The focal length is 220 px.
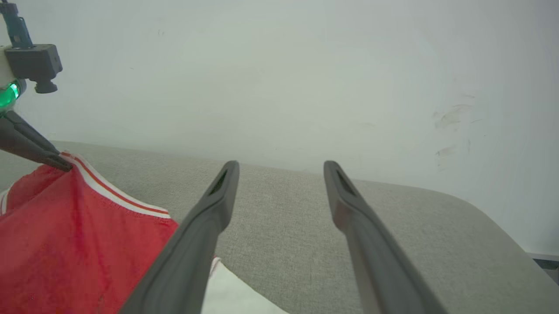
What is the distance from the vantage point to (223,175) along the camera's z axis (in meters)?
0.10

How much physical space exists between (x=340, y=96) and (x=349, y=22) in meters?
0.16

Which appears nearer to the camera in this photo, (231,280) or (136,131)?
(231,280)

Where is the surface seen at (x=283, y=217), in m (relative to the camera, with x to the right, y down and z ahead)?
(0.008, 0.087, 0.297)

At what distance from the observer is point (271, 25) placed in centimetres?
49.0

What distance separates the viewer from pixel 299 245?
258mm

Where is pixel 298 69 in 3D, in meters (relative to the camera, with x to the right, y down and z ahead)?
(0.051, -0.209, 0.519)

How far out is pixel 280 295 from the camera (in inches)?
8.00

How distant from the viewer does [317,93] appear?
535mm

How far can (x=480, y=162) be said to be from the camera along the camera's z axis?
539 mm

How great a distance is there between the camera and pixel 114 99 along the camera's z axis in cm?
62.9

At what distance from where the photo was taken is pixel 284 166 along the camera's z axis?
2.061 feet

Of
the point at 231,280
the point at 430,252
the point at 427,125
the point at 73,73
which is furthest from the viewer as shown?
the point at 73,73

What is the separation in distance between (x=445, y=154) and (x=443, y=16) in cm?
32.6

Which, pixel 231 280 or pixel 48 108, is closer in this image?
pixel 231 280

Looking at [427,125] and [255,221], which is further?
[427,125]

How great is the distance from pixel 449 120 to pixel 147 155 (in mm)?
712

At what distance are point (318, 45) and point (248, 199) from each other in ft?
1.28

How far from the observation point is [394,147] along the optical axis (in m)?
0.56

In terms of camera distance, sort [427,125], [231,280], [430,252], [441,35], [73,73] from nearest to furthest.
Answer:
[231,280], [430,252], [441,35], [427,125], [73,73]

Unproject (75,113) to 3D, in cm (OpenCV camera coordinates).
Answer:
(-66.2, -13.8, 67.2)

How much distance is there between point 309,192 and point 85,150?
0.49 metres

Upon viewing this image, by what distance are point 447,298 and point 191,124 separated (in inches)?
25.20
